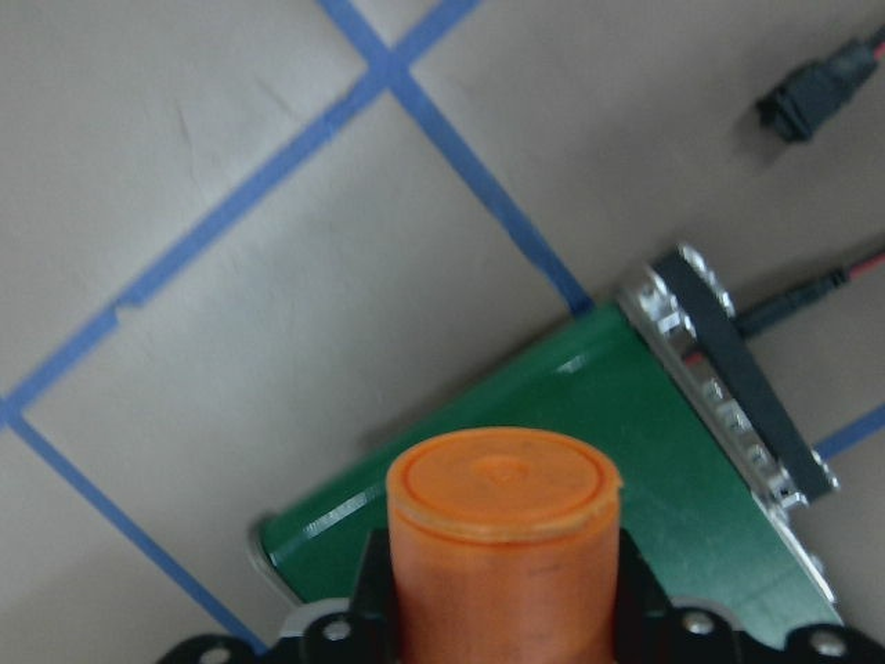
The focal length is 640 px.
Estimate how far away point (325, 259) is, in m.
0.27
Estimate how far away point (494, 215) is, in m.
0.26
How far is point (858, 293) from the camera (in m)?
0.26
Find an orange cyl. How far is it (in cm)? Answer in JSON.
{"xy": [502, 515], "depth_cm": 11.7}
